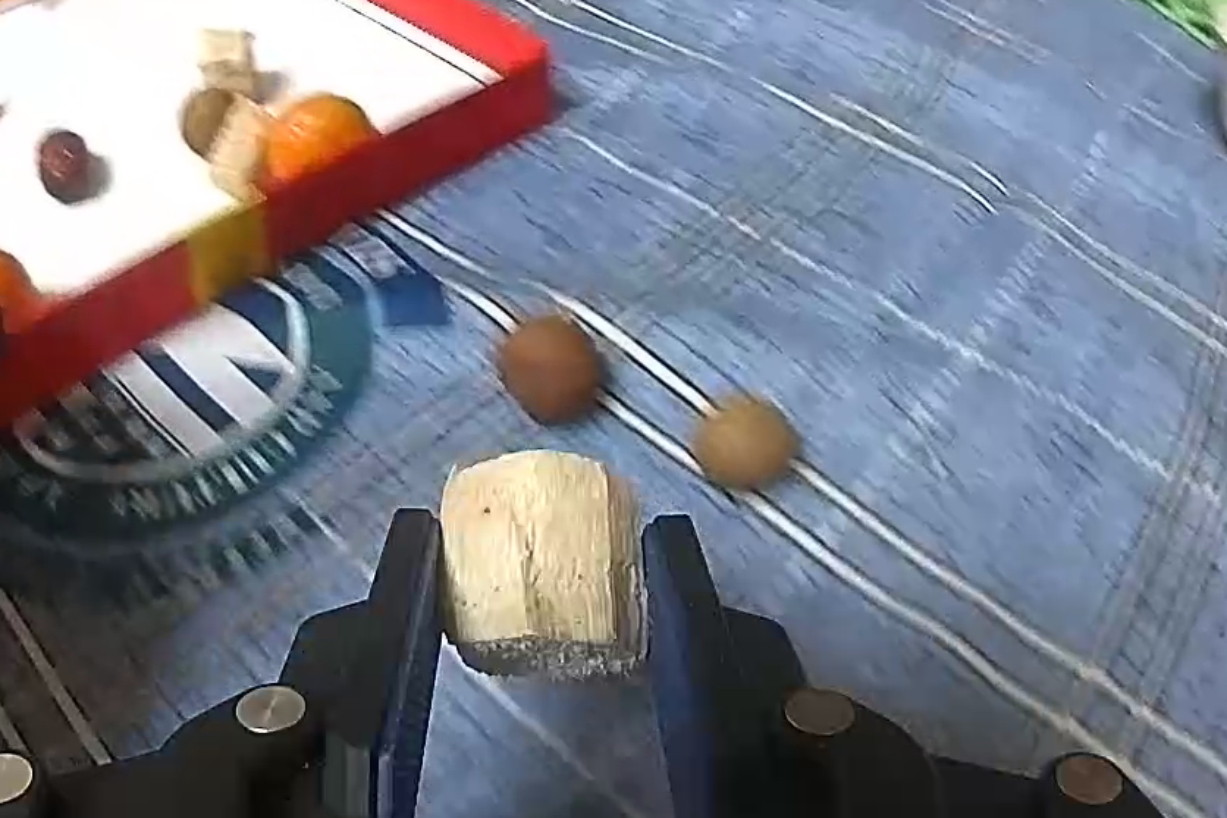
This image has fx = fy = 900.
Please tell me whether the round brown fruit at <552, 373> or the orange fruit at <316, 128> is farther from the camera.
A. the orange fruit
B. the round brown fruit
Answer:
A.
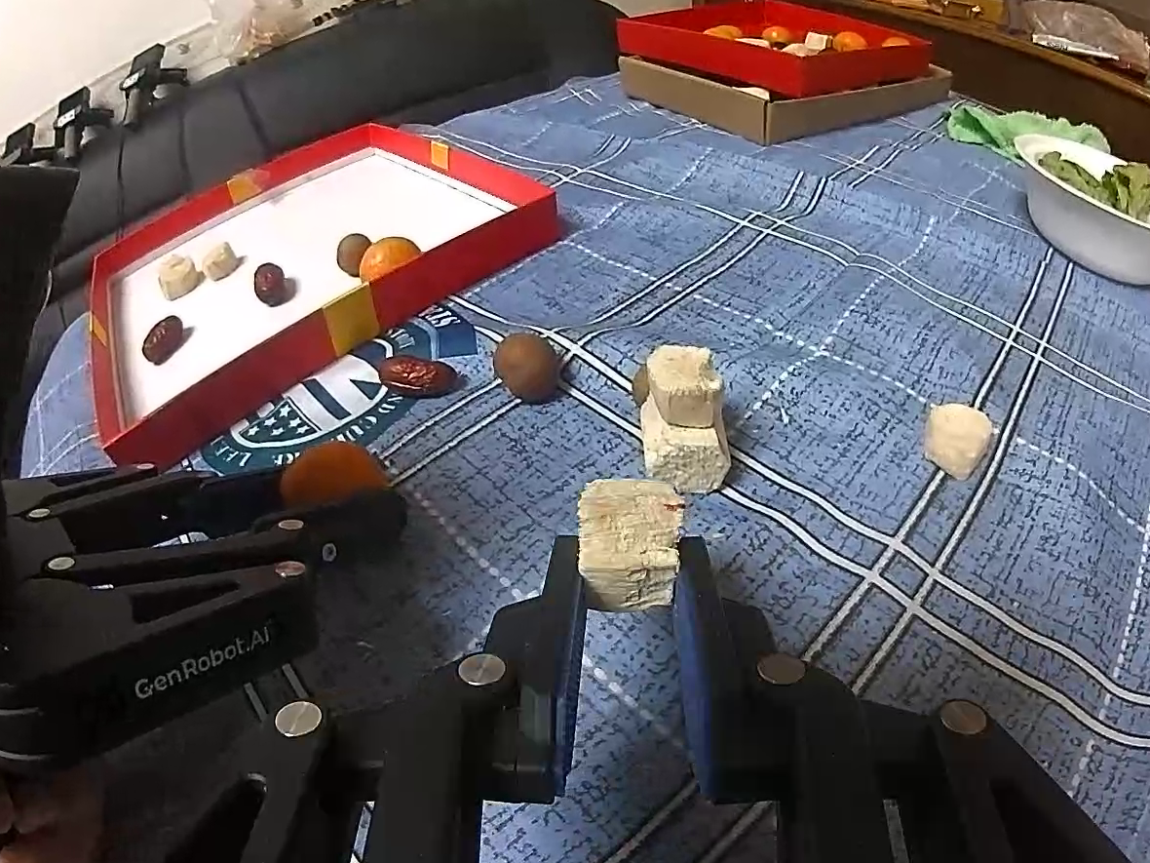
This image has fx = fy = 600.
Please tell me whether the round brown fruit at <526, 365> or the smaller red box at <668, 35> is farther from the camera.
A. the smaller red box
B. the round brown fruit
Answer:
A.
